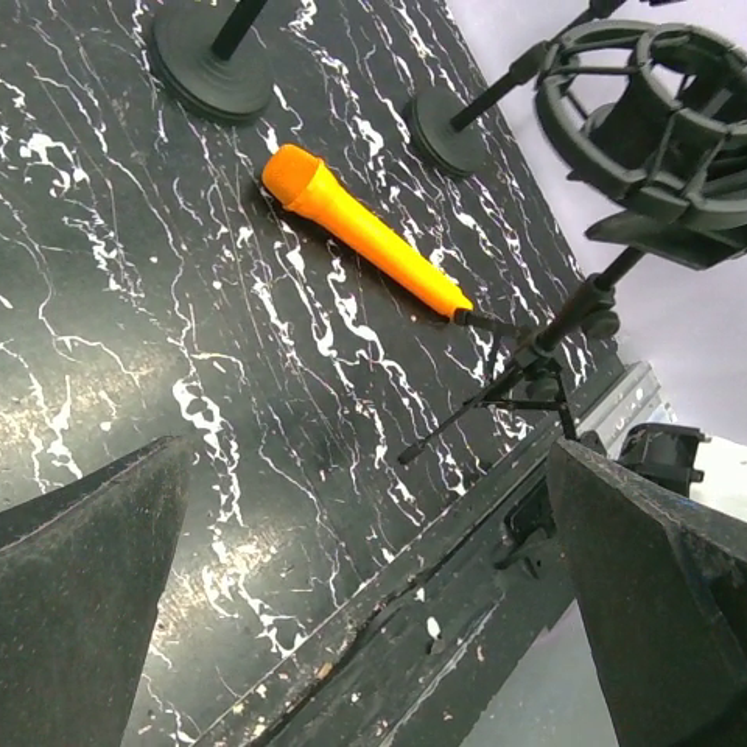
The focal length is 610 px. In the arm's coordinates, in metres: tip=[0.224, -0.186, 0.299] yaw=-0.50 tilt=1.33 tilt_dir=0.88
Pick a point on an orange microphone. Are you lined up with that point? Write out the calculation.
Orange microphone: pixel (299, 179)
Spot straight below the gripper: (74, 552)
Gap right in the image ~ 0.104 m
Gap up in the image ~ 0.291 m
Image right, in the arm's axes = (cos(yaw), sin(yaw)) = (cos(-0.50), sin(-0.50)) = (0.878, -0.479)
Image up, in the arm's axes = (-sin(yaw), cos(yaw)) = (0.479, 0.878)
Move = gap right * image right + gap up * image up = 0.104 * (0.878, -0.479) + 0.291 * (0.479, 0.878) = (0.231, 0.206) m
Goal = tip + move = (0.224, -0.186) + (0.231, 0.206) = (0.455, 0.020) m
Length of the move = sqrt(0.231**2 + 0.206**2) = 0.310 m
Lined up (within 0.02 m)? 0.310 >= 0.02, so no
